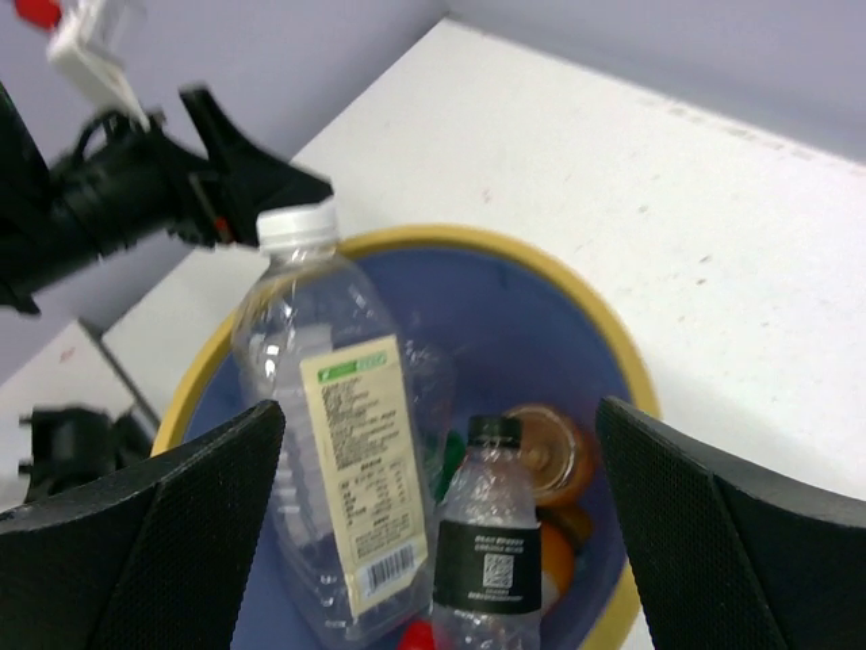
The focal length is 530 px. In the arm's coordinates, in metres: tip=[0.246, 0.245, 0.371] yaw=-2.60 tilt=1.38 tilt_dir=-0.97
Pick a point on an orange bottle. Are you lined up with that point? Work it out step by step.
Orange bottle: at (548, 461)
Spot straight below the gripper: (523, 510)
Error right in the image ~ 0.014 m
Error up in the image ~ 0.033 m
Image right, in the arm's axes = (cos(yaw), sin(yaw)) = (cos(-2.60), sin(-2.60)) = (-0.857, -0.516)
Image up, in the arm's axes = (-sin(yaw), cos(yaw)) = (0.516, -0.857)
Move = error right * image right + error up * image up = 0.014 * (-0.857, -0.516) + 0.033 * (0.516, -0.857) = (0.005, -0.036) m
Target = tip + move = (0.246, 0.245) + (0.005, -0.036) = (0.251, 0.209) m
Length of the move = sqrt(0.005**2 + (-0.036)**2) = 0.036 m
Lined up (within 0.02 m)? 0.036 >= 0.02, so no
